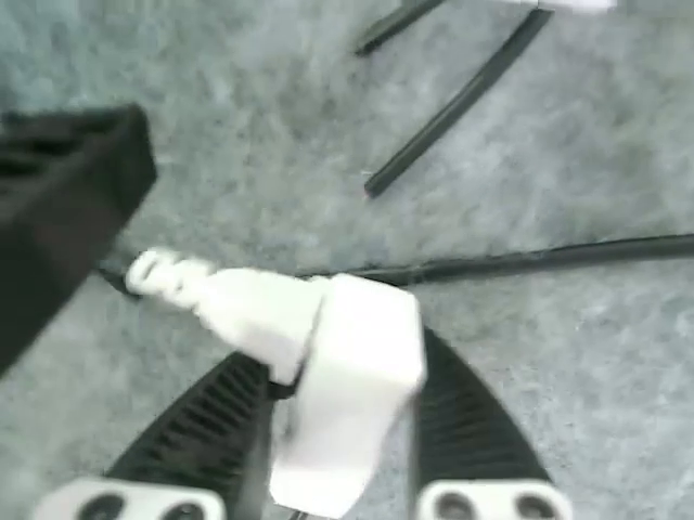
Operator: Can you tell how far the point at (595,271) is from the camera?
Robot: 127mm
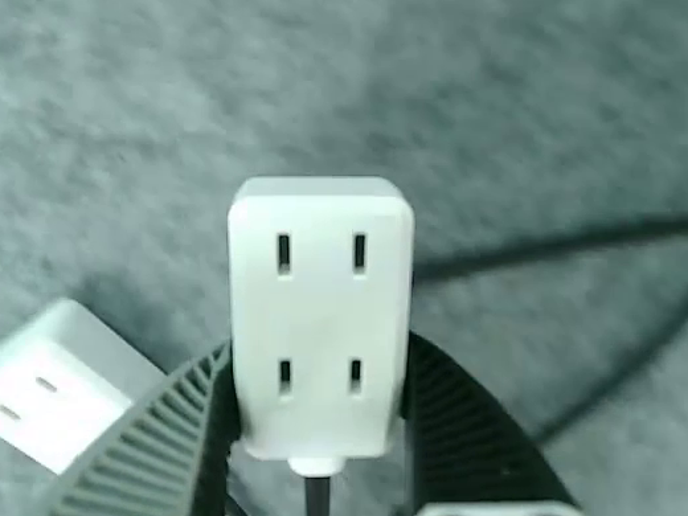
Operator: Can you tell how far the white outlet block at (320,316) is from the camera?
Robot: 104mm
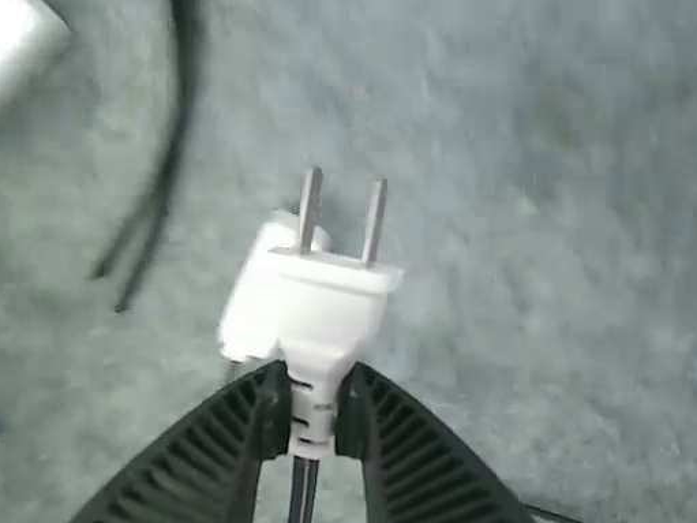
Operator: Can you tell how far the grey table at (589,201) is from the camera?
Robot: 245mm
